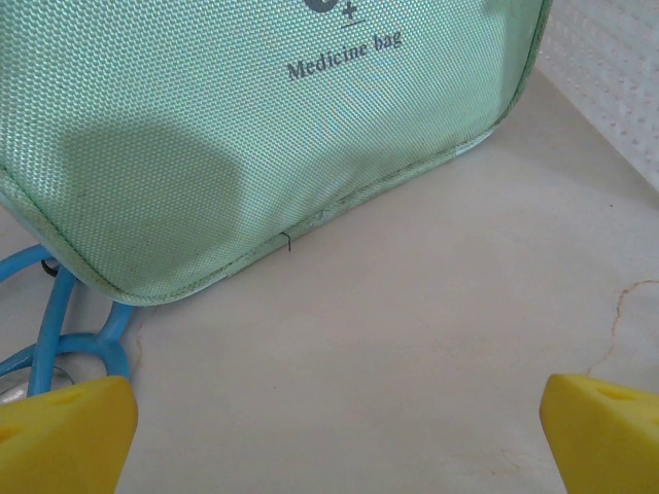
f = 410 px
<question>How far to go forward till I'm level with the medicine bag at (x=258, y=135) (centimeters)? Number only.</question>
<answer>8.9</answer>
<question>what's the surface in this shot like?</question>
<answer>it's a flat, pale beige or greyish surface with a few thin reddish-brown lines on it.</answer>
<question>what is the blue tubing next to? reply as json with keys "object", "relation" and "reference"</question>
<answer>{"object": "blue tubing", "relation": "next to", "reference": "green bag"}</answer>
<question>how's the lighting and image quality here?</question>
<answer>soft and a bit dim, slightly grainy</answer>
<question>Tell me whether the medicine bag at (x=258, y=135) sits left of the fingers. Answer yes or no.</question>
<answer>Yes</answer>
